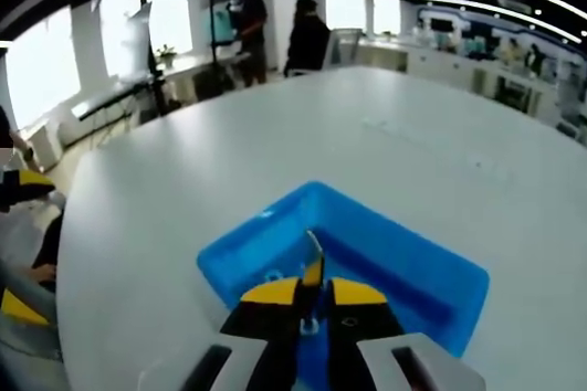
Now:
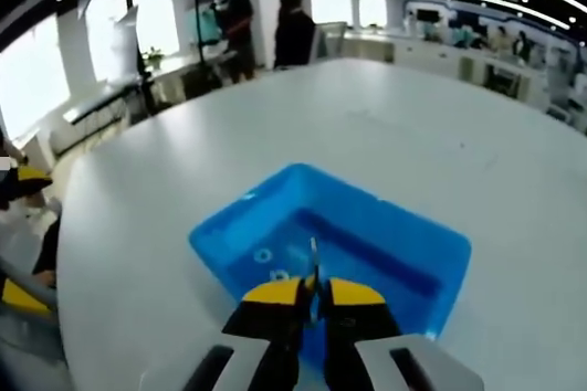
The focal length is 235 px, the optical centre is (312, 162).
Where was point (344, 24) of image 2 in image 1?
[359, 31]
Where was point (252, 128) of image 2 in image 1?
[265, 136]
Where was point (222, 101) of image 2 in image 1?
[234, 104]
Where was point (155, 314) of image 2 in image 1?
[158, 328]
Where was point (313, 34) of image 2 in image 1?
[327, 40]
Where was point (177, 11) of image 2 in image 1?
[191, 10]
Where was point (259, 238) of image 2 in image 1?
[270, 259]
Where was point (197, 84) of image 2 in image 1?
[209, 84]
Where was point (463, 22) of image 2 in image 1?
[476, 33]
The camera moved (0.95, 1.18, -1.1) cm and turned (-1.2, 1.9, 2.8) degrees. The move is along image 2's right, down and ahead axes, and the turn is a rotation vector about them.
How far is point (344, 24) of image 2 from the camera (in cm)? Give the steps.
Match in image 1: (359, 31)
Lens distortion: too large to triangulate
Estimated depth: about 158.2 cm
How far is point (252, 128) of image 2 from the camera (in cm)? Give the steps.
Match in image 1: (265, 136)
Lens distortion: small
Corrected for the turn = (265, 136) rotated by (1.2, -1.9, -2.8) degrees = (255, 133)
Parallax in y = 133 - 128 = 5 px, too small to triangulate
Estimated depth: about 42.1 cm
